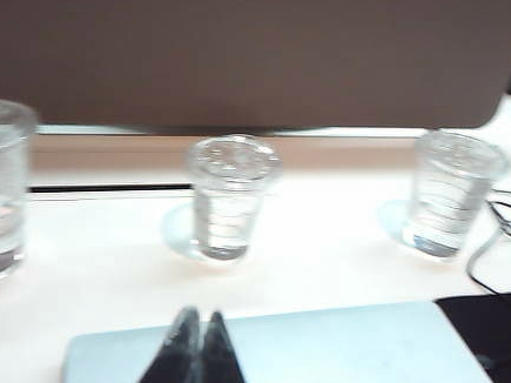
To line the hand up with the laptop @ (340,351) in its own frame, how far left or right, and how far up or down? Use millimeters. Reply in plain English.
Move 76 mm right and 301 mm down.

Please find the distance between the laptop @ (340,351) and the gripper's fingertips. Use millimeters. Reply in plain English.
384 mm from the fingertips.

